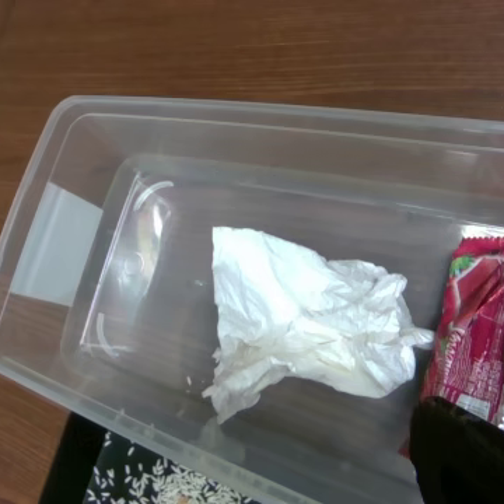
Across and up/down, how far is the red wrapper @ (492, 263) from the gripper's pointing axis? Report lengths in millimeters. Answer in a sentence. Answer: Move 167 mm to the right and 45 mm down.
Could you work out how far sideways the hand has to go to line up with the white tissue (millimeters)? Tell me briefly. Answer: Should be 71 mm to the right.
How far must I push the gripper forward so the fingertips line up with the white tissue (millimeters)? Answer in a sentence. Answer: I'd say 154 mm.
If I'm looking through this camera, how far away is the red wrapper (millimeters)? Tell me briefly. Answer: Depth: 253 mm.
